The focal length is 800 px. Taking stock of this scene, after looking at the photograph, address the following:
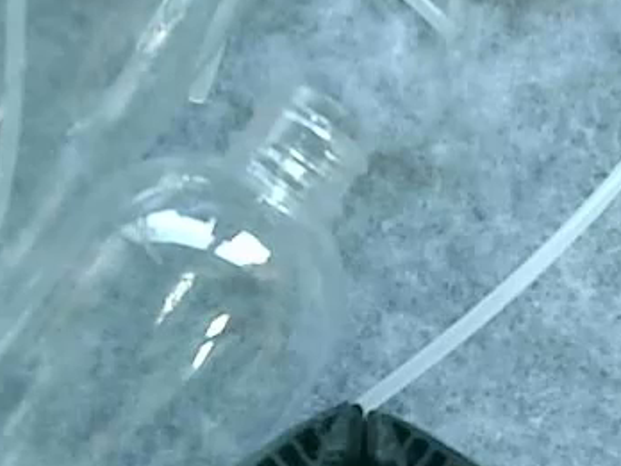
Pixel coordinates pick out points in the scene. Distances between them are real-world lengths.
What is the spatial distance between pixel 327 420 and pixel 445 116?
0.188ft

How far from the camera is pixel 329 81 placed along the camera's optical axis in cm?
14.5

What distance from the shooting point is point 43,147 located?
0.485 ft

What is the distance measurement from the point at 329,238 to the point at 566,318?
0.140 ft

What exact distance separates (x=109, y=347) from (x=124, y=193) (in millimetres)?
26

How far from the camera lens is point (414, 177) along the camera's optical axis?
14.0cm

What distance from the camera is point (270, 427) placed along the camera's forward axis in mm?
134

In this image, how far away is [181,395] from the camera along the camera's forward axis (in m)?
0.137

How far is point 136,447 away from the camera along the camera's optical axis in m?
0.136

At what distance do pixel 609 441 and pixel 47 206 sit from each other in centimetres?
10.3

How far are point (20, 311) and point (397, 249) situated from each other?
0.210 ft

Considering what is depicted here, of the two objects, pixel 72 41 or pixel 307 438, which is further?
pixel 72 41

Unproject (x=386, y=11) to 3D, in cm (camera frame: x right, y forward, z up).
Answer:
(1.4, 14.7, 4.0)

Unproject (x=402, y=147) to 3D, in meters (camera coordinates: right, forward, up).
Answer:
(0.016, 0.141, 0.015)

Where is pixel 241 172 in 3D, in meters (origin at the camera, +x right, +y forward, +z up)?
(-0.012, 0.143, 0.010)

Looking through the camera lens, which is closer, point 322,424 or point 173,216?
point 322,424

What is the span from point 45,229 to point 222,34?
1.80 inches

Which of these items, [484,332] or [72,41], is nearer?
[484,332]

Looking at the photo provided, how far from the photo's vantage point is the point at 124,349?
0.457 ft

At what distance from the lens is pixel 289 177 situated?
0.142 meters

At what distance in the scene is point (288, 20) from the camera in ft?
0.488
